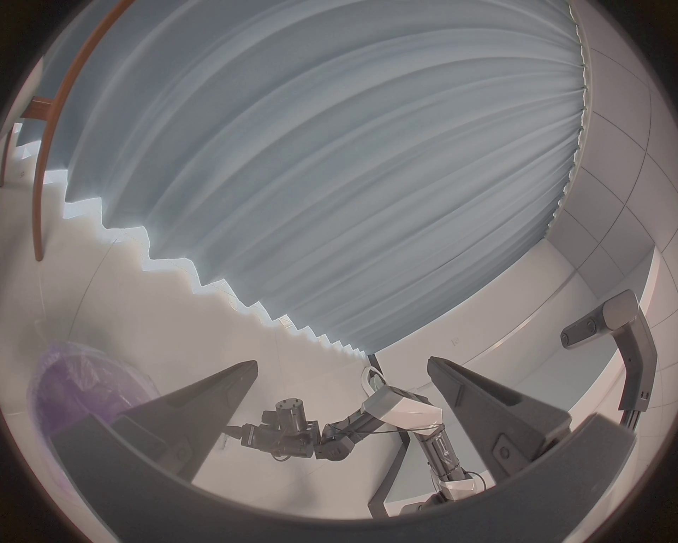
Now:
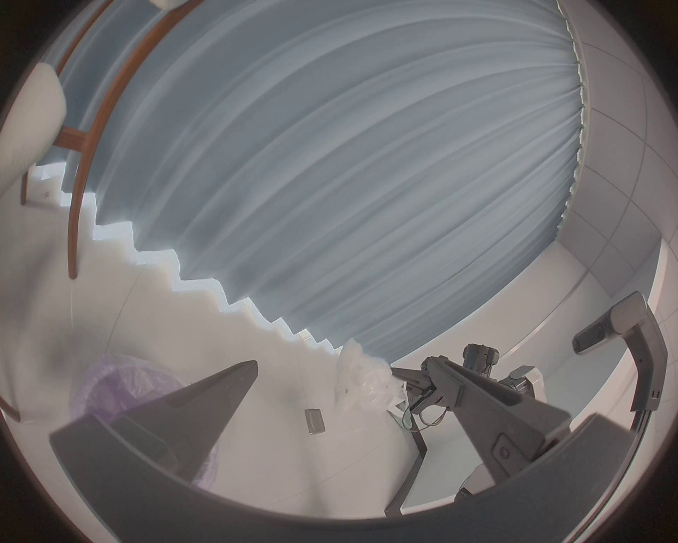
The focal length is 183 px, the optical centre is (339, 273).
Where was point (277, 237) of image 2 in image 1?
[254, 212]
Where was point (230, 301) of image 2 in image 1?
[203, 282]
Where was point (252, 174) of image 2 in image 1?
[228, 140]
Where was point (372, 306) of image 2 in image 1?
[357, 292]
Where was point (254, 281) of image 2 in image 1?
[229, 260]
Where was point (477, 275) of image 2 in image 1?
[466, 266]
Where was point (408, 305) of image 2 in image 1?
[394, 293]
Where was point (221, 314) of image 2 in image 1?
[194, 296]
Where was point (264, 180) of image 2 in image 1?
[239, 145]
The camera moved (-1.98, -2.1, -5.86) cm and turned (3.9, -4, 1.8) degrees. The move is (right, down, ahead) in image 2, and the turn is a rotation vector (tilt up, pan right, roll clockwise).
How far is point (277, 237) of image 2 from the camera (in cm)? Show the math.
Match in image 1: (254, 212)
Lens distortion: too large to triangulate
Depth ≈ 63.5 cm
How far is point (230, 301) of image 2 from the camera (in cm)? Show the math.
Match in image 1: (203, 282)
Lens distortion: too large to triangulate
Depth ≈ 69.4 cm
